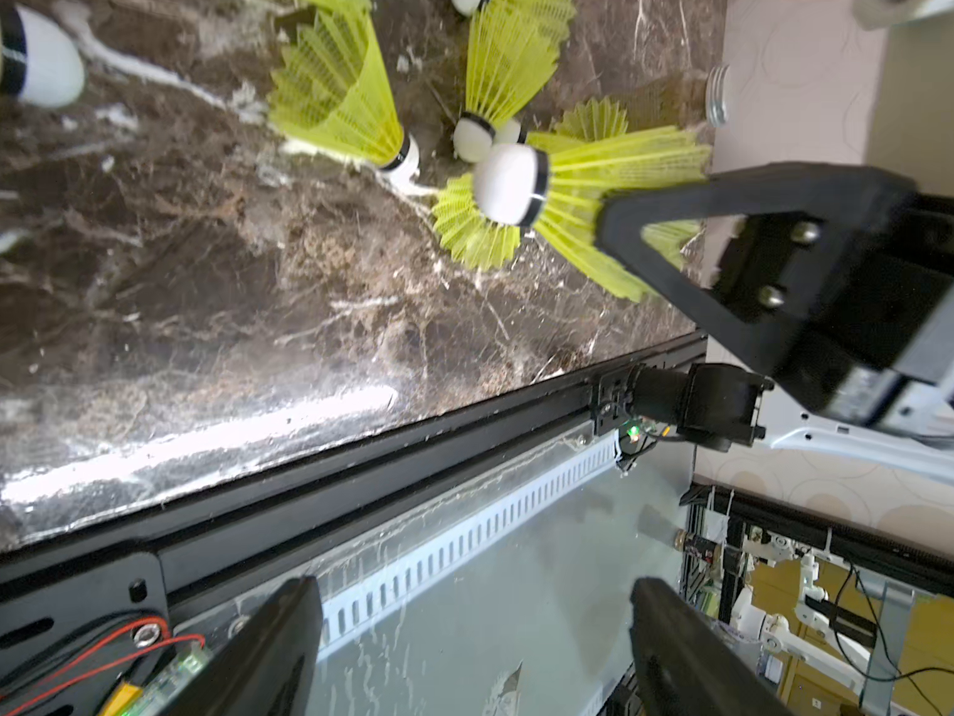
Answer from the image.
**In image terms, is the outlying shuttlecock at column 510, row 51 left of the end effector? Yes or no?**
No.

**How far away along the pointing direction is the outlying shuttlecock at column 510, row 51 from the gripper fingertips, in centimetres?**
25.6

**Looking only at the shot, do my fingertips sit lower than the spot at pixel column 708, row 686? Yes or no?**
No.

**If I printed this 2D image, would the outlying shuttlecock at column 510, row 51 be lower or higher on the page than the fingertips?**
Higher.

